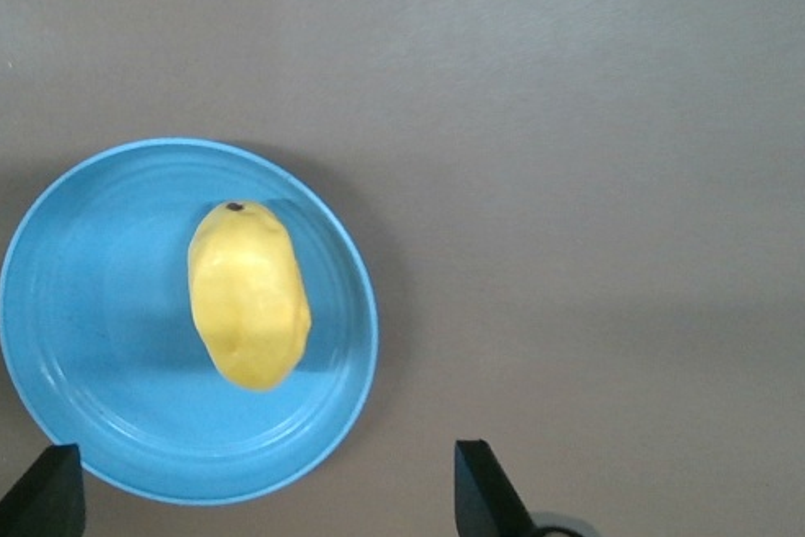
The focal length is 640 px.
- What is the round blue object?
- A plate
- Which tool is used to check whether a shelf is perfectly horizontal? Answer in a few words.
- A spirit level
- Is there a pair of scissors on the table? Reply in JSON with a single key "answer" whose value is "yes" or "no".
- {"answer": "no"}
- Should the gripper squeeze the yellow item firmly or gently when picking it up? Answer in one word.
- Gently
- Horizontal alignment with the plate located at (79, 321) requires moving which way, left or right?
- left
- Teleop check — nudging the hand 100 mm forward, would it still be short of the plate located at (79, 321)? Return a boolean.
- true
